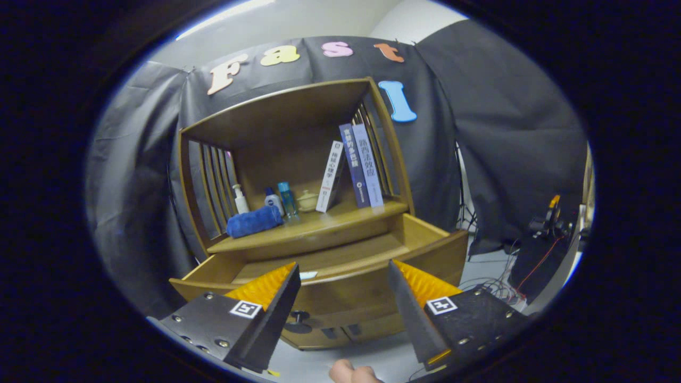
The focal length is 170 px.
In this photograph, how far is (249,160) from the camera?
2.094ft

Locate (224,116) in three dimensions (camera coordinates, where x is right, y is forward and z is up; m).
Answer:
(-0.321, 0.332, 0.251)

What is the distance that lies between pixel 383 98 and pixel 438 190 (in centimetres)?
66.7

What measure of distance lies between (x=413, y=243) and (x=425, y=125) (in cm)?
78.4

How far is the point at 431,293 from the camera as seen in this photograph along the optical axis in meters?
0.081

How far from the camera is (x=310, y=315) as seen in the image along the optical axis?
19.6 centimetres

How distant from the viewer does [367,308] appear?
205 mm

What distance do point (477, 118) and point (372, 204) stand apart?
1.001m

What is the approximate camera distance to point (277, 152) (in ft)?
2.153

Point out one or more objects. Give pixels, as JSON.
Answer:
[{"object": "wooden cabinet", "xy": [319, 223]}, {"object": "pale floor", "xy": [372, 356]}]

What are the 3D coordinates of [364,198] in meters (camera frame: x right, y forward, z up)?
(0.053, 0.481, 0.001)

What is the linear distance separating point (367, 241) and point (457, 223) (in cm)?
90.3

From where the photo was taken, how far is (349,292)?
0.196 metres

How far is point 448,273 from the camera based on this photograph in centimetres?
22.1

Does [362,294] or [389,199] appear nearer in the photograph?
[362,294]

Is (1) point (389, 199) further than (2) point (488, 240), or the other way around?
(2) point (488, 240)

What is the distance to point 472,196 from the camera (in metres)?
0.932

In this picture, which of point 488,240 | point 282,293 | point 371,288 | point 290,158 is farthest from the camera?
point 488,240
